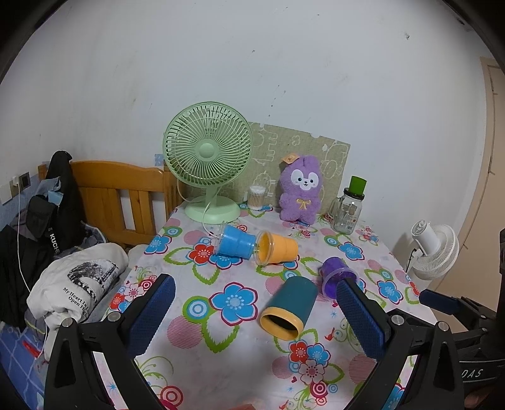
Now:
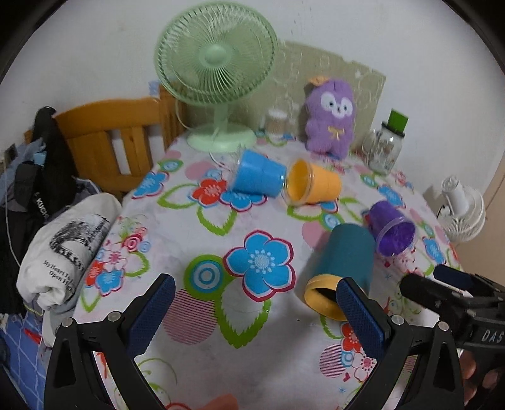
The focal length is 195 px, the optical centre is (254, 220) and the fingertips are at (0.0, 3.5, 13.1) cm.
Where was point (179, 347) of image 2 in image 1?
[176, 350]
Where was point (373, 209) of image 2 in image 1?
[323, 265]
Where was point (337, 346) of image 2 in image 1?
[286, 358]
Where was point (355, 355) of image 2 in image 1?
[301, 365]
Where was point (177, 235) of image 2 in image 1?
[178, 282]
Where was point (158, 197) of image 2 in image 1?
[164, 255]
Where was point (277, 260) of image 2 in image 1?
[246, 301]
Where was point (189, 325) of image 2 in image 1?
[185, 337]
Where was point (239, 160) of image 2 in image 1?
[222, 233]
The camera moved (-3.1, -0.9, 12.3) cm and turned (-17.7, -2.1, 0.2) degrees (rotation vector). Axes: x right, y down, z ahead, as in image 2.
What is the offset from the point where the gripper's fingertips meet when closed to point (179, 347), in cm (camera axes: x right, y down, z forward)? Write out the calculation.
Same point in image 1: (176, 350)
Lens distortion: too large to triangulate
Estimated depth ≈ 14.7 cm
Right of the camera ≈ -7.2 cm
Down from the camera ≈ 12.3 cm
From the fingertips = (right, down, depth) - fingertips = (-7.2, 12.3, 14.7) - (0.0, 3.5, 13.1) = (-7.2, 8.8, 1.6) cm
Between the fingers? no
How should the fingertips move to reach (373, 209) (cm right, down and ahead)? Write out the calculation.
Same point in image 1: (323, 265)
Lens distortion: too large to triangulate
Estimated depth ≈ 27.8 cm
Right of the camera ≈ 19.7 cm
Down from the camera ≈ -1.7 cm
From the fingertips = (right, down, depth) - fingertips = (19.7, -1.7, 27.8) - (0.0, 3.5, 13.1) = (19.7, -5.2, 14.7) cm
Between the fingers? no
